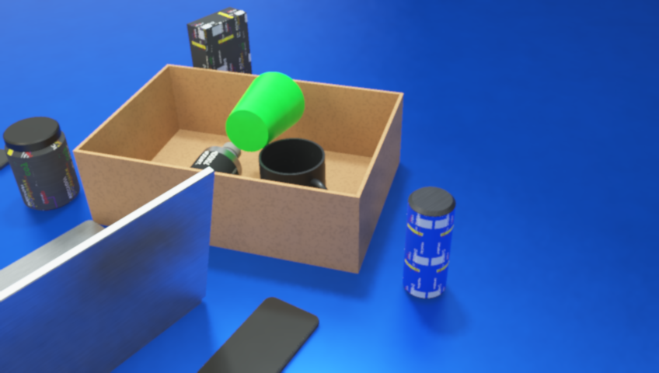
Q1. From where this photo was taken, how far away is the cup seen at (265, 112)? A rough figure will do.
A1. Roughly 868mm from the viewpoint.

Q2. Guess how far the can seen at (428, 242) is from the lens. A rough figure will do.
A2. The can seen at (428, 242) sits about 743mm away.

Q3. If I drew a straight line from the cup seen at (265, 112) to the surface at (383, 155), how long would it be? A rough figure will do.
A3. approx 165mm

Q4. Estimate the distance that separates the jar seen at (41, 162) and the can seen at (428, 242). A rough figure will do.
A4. Just about 533mm.

